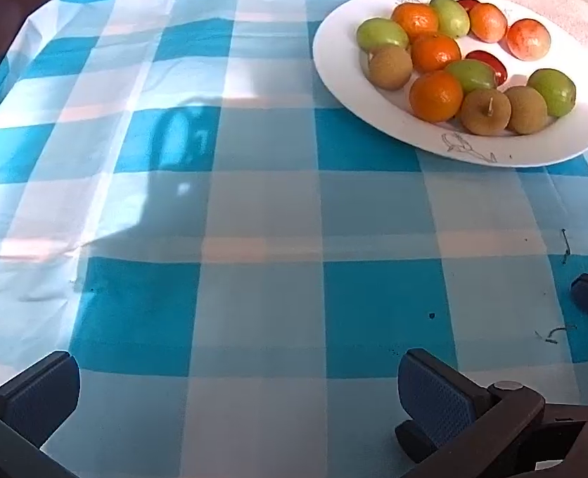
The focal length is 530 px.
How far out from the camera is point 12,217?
261 millimetres

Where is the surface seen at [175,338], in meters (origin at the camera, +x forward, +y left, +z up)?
(0.218, 0.050, -0.043)

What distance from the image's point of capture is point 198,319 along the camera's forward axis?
0.224 m

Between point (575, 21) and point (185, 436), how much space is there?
0.390 m

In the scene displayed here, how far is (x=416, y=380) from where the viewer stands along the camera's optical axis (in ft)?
0.423

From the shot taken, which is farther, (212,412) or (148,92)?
(148,92)

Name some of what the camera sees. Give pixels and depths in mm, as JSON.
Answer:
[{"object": "white plate", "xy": [337, 60], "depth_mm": 321}, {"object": "fruits", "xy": [463, 60], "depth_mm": 290}, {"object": "checked tablecloth", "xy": [169, 167], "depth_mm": 279}]

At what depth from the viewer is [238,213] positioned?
259mm

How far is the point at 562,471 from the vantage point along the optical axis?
66 mm

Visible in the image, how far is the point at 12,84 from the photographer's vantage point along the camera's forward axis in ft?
1.136

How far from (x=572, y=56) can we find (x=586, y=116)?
7.0 cm

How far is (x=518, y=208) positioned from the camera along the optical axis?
25.9 centimetres

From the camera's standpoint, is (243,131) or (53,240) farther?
(243,131)

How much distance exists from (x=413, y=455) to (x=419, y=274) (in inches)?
3.30

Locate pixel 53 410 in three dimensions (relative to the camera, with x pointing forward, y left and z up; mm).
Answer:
(115, 59, -43)

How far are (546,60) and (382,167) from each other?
0.170 meters

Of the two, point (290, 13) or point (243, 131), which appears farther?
point (290, 13)

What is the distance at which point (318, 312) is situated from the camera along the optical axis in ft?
0.743
